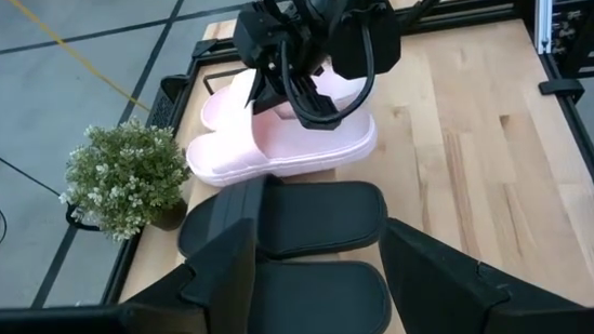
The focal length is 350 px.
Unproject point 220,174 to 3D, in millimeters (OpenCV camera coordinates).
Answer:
(-97, 9, 436)

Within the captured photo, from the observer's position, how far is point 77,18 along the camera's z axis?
3224 mm

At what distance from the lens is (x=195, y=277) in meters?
0.07

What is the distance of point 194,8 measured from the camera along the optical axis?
2815mm

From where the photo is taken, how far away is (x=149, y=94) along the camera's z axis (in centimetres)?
231.3

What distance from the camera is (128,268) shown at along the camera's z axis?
595 millimetres

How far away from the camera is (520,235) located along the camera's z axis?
19.27 inches

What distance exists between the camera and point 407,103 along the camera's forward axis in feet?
2.18

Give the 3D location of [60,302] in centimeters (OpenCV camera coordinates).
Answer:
(-110.3, 62.9, 157.4)

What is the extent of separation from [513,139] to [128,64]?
8.775ft

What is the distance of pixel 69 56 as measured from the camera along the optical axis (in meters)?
2.83

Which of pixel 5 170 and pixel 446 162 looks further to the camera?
pixel 5 170

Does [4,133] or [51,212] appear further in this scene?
[4,133]

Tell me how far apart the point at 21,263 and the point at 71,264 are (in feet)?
1.07

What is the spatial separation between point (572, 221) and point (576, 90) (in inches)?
9.67

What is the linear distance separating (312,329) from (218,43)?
0.77 meters

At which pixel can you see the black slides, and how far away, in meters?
(302, 250), 0.363 meters

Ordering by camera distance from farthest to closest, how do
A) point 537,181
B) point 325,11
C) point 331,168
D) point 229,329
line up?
point 537,181 > point 331,168 > point 325,11 > point 229,329
